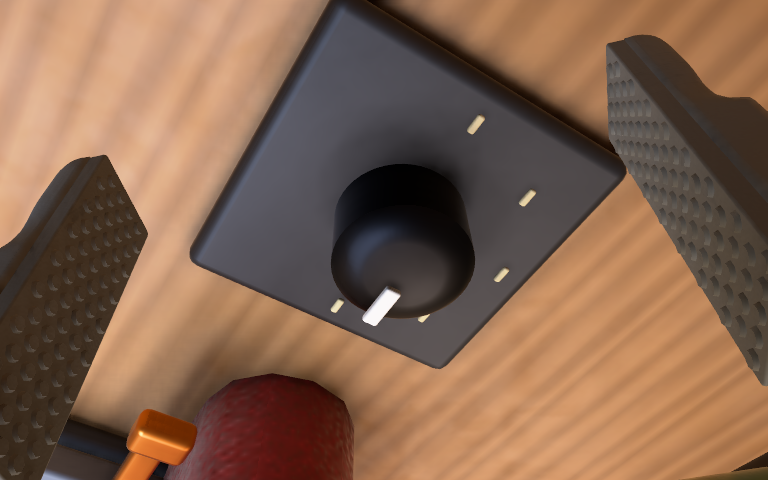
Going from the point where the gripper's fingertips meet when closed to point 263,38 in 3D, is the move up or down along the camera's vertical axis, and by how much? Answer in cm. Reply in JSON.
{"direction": "up", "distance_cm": 5.0}

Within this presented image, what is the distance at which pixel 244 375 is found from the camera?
335mm

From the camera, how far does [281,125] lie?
0.795 feet

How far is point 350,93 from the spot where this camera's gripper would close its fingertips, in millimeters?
96

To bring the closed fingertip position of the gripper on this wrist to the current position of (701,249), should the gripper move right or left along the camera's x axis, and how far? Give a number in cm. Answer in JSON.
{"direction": "right", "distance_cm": 5.3}

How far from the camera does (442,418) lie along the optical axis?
1.168 ft

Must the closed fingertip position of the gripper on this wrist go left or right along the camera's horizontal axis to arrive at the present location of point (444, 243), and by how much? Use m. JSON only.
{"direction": "right", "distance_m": 0.026}

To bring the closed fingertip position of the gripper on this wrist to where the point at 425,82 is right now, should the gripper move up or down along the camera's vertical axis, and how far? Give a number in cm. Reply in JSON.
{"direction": "up", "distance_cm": 3.4}

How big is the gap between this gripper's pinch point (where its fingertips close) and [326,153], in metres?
0.106

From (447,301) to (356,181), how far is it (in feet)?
0.184

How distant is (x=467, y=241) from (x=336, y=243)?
4.6cm

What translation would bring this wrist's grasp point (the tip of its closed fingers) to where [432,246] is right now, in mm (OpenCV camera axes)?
(22, 22, 89)

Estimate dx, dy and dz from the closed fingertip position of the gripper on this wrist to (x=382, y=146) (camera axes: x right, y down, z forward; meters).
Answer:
(0.005, -0.014, 0.103)

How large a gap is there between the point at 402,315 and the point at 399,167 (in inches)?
2.16

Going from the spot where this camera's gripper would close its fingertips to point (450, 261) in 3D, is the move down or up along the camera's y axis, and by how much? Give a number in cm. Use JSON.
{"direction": "down", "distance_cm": 2.7}

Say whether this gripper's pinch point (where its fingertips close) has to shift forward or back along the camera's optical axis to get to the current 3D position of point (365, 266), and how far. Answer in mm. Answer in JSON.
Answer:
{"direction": "forward", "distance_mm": 93}

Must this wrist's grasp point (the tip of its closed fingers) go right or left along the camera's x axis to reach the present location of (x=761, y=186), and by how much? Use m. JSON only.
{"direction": "right", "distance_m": 0.054}

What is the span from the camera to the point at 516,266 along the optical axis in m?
0.282

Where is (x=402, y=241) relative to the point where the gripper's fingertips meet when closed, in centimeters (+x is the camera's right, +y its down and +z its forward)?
(1.2, 2.0, 8.7)

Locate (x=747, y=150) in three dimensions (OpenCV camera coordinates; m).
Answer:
(0.050, -0.012, 0.093)
